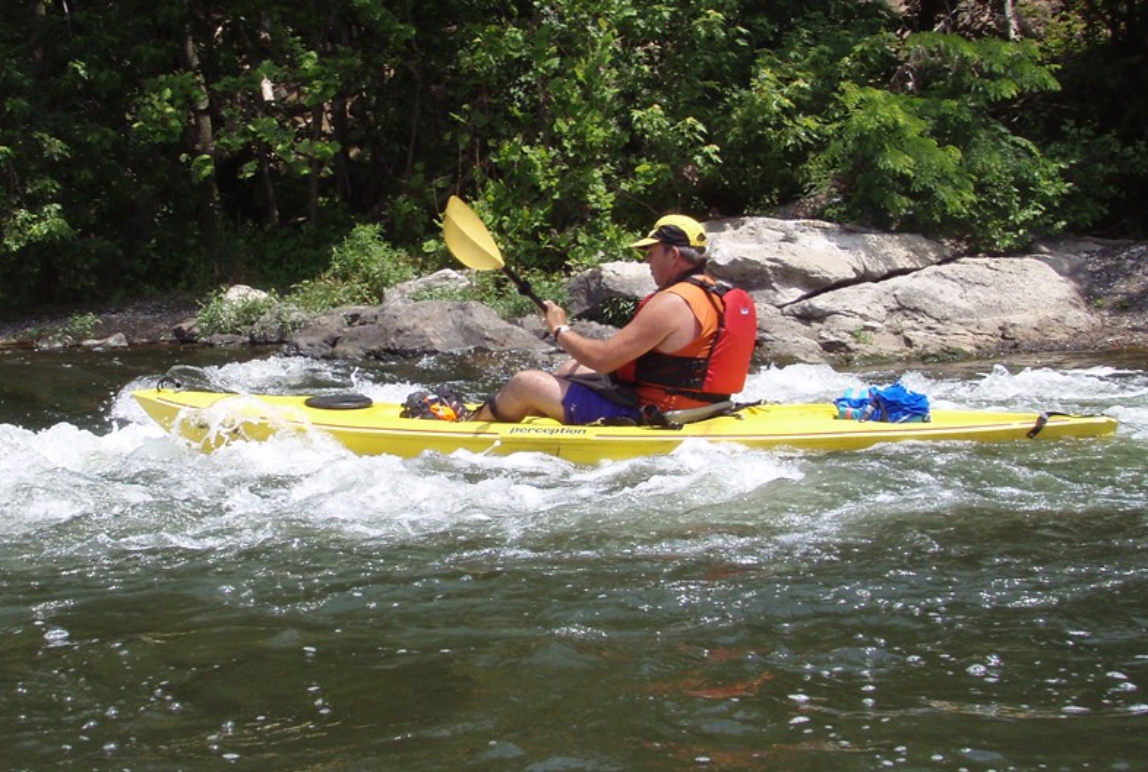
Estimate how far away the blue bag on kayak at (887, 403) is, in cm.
1016.4
